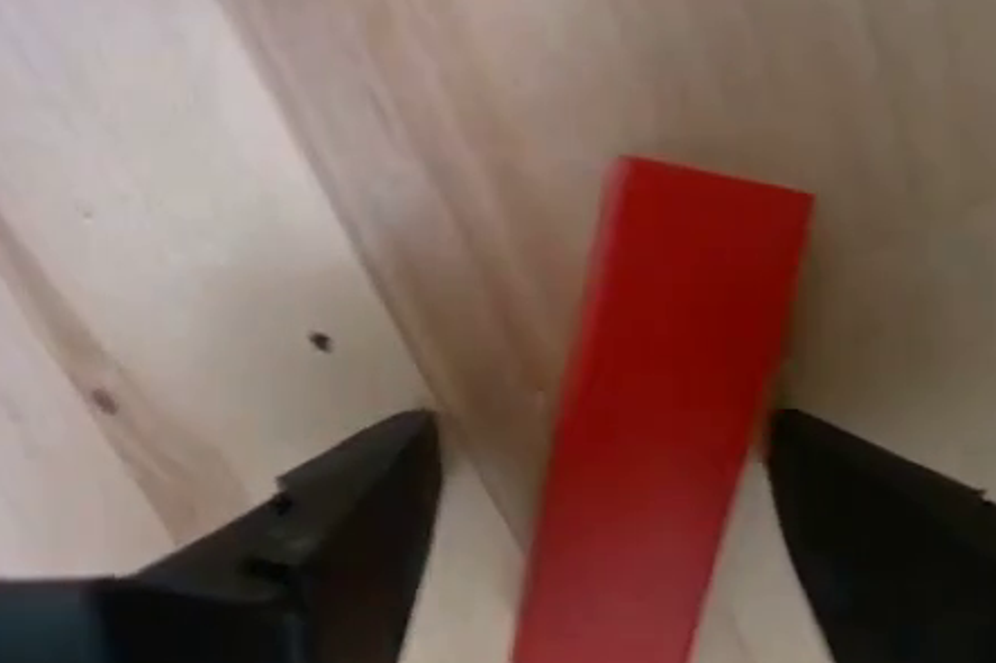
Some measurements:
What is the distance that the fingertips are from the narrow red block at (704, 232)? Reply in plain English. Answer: 37 mm, roughly.
